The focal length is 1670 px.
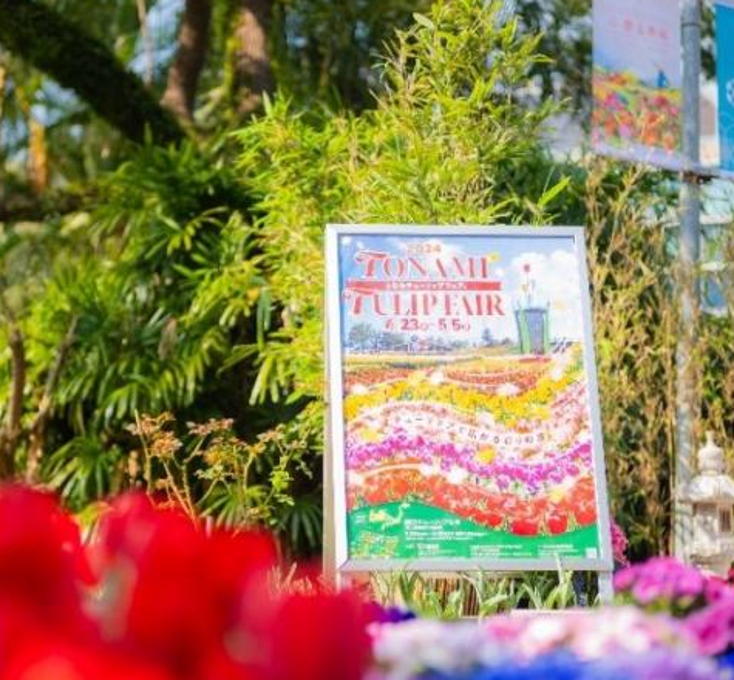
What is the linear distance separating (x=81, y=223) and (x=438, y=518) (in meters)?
10.7

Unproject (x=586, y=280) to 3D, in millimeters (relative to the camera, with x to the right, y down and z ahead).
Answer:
(715, -193, 5475)

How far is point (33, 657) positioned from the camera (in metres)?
0.94

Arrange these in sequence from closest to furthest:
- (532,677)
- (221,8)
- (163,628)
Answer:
(163,628)
(532,677)
(221,8)

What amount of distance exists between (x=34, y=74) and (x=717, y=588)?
48.6 ft

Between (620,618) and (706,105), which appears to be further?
(706,105)

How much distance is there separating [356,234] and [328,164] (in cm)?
342

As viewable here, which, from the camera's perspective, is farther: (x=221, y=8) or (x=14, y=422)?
(x=221, y=8)

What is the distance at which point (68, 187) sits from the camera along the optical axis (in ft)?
43.4

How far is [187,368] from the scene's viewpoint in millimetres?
9993

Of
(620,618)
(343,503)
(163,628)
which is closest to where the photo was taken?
(163,628)

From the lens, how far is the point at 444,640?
6.40 ft

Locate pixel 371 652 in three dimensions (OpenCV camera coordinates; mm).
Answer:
(5, 315, 1672)

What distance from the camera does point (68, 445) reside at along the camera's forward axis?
1007 centimetres

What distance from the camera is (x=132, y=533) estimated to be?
1593mm

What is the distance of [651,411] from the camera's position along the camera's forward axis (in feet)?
28.3

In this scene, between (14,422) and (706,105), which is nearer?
(14,422)

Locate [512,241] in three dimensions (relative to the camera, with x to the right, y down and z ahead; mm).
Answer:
(478, -322, 5542)

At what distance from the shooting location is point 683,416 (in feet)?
27.4

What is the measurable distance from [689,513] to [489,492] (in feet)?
10.7

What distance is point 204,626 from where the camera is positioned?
1.29m

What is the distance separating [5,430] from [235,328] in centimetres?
157

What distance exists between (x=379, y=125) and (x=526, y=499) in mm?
3553
